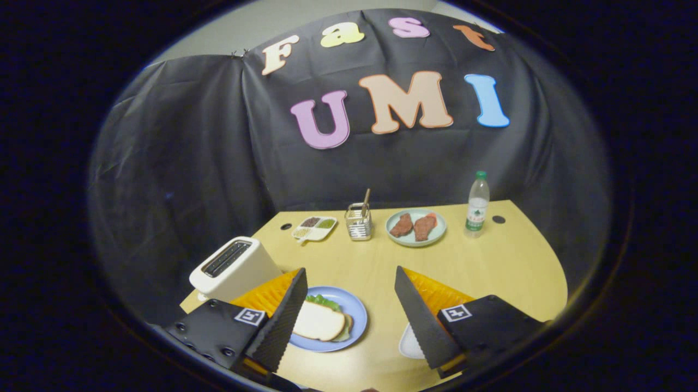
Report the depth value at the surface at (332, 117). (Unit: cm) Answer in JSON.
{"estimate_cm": 72.2}

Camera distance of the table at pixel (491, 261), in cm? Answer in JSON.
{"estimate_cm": 35.7}

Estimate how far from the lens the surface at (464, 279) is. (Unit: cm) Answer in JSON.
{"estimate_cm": 33.9}

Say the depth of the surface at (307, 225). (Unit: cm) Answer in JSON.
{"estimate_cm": 69.5}

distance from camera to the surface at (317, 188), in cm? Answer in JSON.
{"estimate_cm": 92.7}

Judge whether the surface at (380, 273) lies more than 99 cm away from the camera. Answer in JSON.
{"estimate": false}

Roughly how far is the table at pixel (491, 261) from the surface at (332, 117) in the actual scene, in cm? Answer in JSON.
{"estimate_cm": 87.0}

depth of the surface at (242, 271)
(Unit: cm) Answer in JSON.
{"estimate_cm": 29.9}

